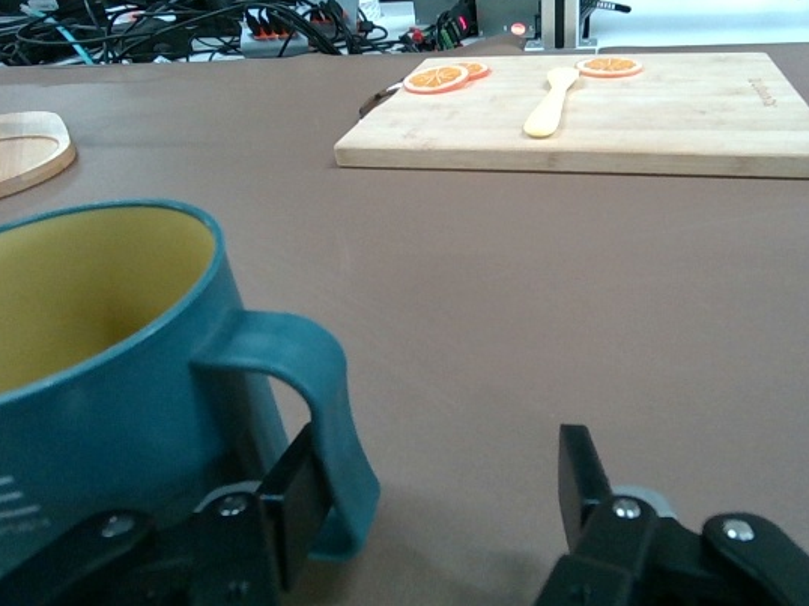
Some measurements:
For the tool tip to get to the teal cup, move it 58 millimetres to the left, 44 millimetres up and 46 millimetres back.
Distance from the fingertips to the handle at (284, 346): 63 millimetres.
